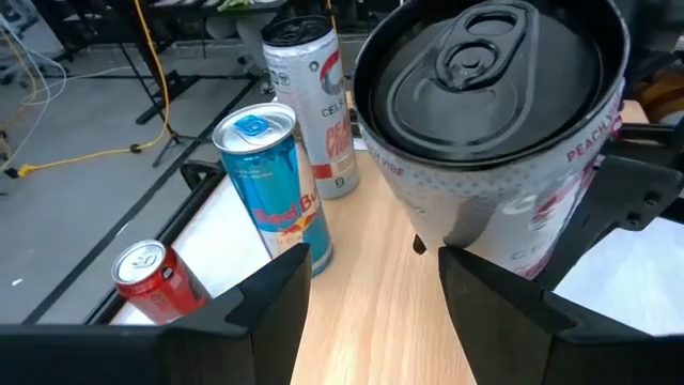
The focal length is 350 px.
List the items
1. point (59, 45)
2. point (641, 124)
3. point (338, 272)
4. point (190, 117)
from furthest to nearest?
point (59, 45), point (190, 117), point (641, 124), point (338, 272)

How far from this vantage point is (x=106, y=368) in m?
0.04

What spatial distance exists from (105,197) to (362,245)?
7.478 feet

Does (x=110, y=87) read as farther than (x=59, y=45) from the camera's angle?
No

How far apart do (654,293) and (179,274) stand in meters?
0.52

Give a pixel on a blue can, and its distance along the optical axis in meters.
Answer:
(269, 186), 0.210 meters

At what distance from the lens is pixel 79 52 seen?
4.03m

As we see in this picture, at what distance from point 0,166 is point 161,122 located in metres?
1.14

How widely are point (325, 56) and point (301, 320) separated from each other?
0.686 feet

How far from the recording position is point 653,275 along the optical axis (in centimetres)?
39.1

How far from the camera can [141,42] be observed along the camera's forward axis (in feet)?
6.95

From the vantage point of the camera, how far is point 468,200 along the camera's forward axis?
83 millimetres

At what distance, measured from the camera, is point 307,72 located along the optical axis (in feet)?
0.82

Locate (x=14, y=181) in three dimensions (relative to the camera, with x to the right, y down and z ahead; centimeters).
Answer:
(-223.2, -9.8, 231.4)

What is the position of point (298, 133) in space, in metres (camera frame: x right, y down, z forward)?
(-0.028, -0.038, 0.210)

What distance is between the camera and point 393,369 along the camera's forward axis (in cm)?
21.8

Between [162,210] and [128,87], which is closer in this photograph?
[162,210]

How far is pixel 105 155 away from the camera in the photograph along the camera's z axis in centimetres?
239.3
